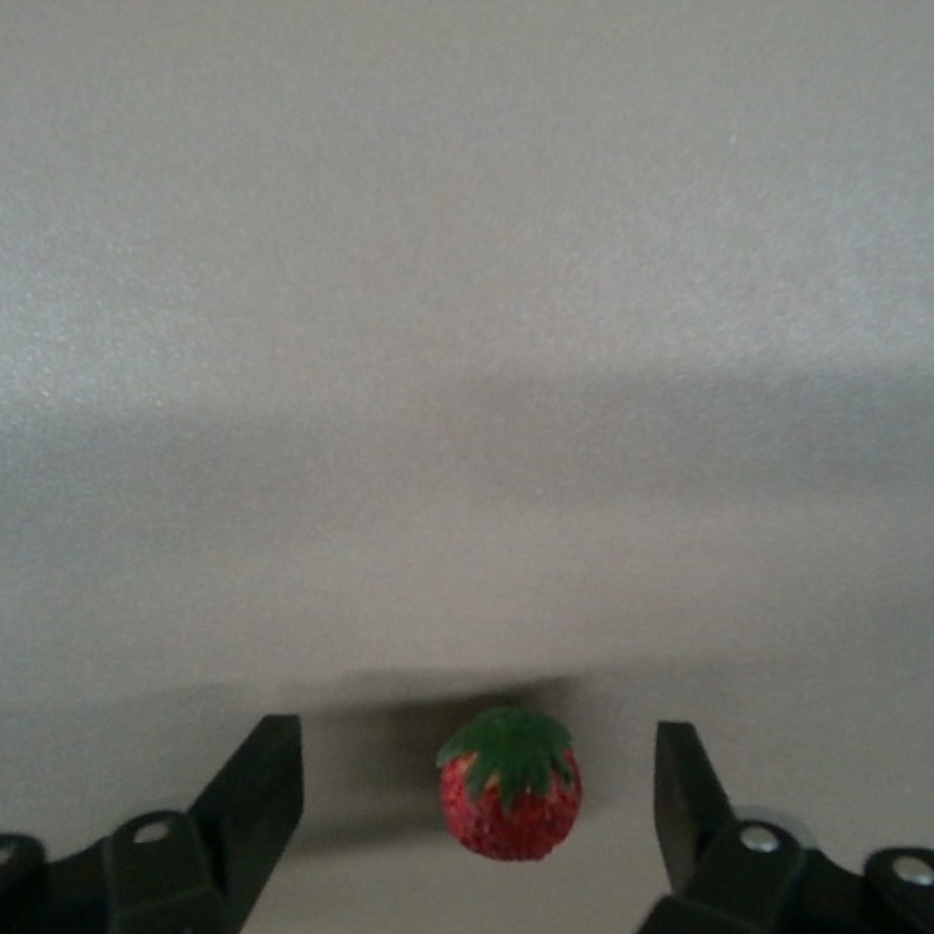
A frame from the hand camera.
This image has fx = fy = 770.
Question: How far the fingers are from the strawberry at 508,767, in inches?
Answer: 0.4 inches

